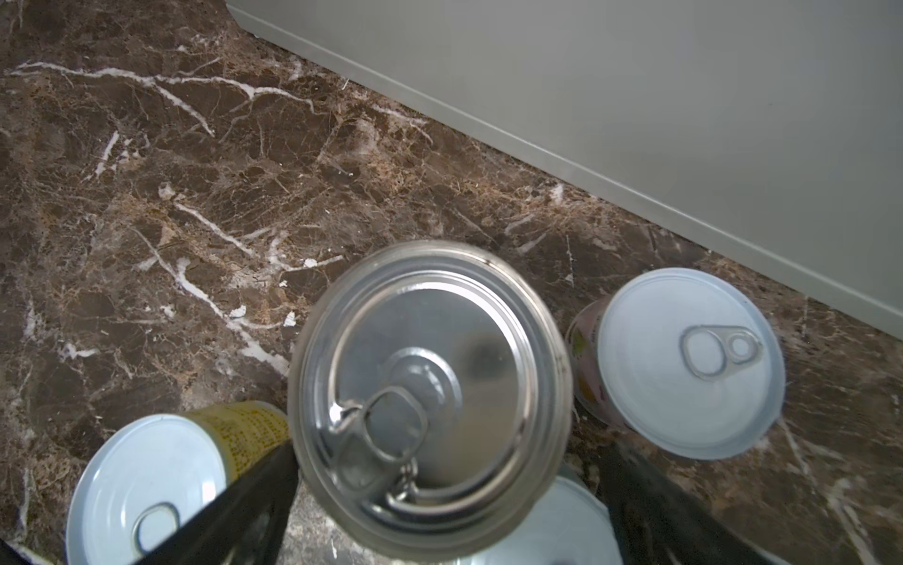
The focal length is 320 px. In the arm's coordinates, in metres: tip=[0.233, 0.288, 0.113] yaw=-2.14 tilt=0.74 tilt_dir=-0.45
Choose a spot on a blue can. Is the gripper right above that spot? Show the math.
Blue can: at (429, 391)
Where the gripper would land: (448, 459)
Error right in the picture ~ -0.005 m
Error up in the picture ~ 0.018 m
Picture right, in the arm's axes = (cos(yaw), sin(yaw)) = (cos(-2.14), sin(-2.14)) = (-0.539, -0.842)
Picture up, in the arm's axes = (-sin(yaw), cos(yaw)) = (0.842, -0.539)
Move = error right * picture right + error up * picture up = -0.005 * (-0.539, -0.842) + 0.018 * (0.842, -0.539) = (0.018, -0.005) m
Target = tip + move = (0.233, 0.288) + (0.018, -0.005) = (0.251, 0.283) m
Length of the move = sqrt(0.018**2 + (-0.005)**2) = 0.019 m
Lined up (within 0.02 m)? 0.019 < 0.02, so yes
